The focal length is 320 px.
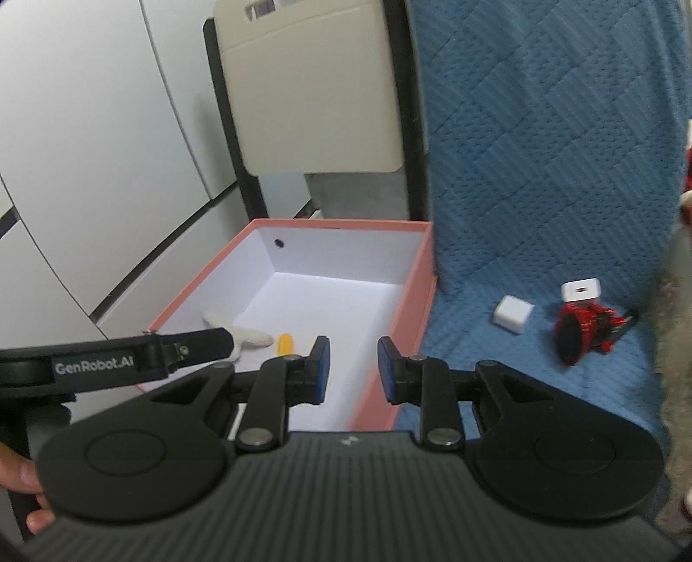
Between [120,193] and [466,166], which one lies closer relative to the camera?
[466,166]

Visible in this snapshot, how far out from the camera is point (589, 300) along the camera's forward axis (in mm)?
331

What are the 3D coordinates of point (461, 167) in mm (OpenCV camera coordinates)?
(134, -122, 359)

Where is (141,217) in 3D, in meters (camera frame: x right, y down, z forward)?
(-0.392, -0.091, 0.486)

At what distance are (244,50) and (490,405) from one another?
0.54m

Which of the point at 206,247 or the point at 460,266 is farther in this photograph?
the point at 206,247

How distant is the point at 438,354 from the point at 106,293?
553 millimetres

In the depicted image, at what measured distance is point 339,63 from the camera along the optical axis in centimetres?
35.6

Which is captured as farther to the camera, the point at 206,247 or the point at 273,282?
the point at 206,247

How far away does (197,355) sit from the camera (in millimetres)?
156

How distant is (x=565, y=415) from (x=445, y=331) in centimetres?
37.4

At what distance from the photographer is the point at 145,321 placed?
1.670 ft

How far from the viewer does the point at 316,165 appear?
475 mm

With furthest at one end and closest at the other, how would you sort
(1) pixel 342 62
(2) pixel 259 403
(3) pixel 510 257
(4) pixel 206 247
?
(4) pixel 206 247, (3) pixel 510 257, (1) pixel 342 62, (2) pixel 259 403

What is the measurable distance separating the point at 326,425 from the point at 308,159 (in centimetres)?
38.4

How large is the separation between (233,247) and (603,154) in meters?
0.55

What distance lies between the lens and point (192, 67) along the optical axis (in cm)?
50.6

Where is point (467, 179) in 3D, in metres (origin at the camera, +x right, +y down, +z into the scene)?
(0.144, -0.108, 0.367)

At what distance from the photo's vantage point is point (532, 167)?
0.32 m

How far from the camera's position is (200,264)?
0.63m

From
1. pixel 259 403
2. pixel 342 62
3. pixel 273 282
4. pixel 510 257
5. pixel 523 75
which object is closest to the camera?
pixel 259 403

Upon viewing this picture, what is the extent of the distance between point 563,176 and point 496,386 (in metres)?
0.35

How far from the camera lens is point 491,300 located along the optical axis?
43.1 cm
